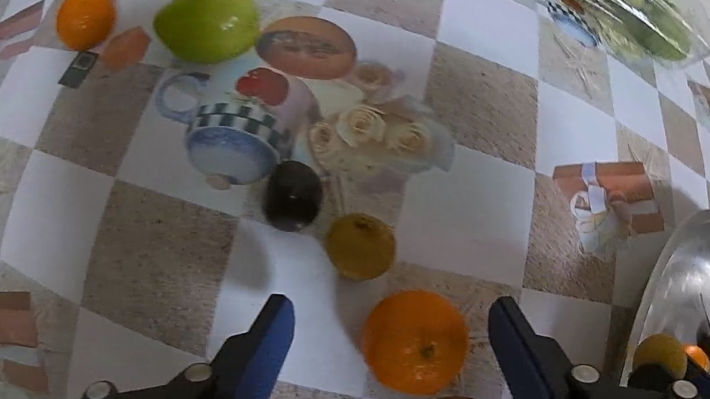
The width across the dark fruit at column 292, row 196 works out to 2cm.
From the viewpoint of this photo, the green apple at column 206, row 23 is 13cm away.
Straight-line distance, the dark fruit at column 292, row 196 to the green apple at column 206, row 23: 9cm.
